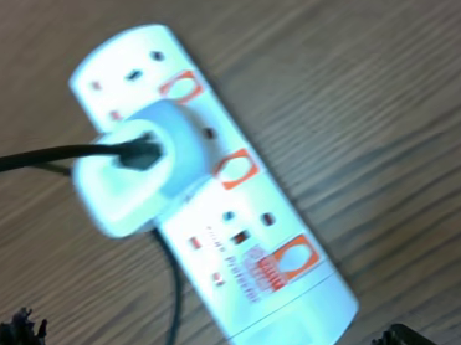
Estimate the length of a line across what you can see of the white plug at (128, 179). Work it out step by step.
Physical span ≈ 7.1 cm
Opposite edges: (87, 209), (199, 129)
Span in pixels = √((199 − 87)² + (209 − 129)²) = 138 px
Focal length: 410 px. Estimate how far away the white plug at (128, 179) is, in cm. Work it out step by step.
Distance = focal length × physical span / span in pixels = 410 × 7.1 / 138 = 21.1 cm
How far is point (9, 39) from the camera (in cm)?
29.1
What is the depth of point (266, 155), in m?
0.236
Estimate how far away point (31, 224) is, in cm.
28.3
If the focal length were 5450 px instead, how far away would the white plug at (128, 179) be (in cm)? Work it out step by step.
Distance = focal length × physical span / span in pixels = 5450 × 7.1 / 138 = 280.4 cm
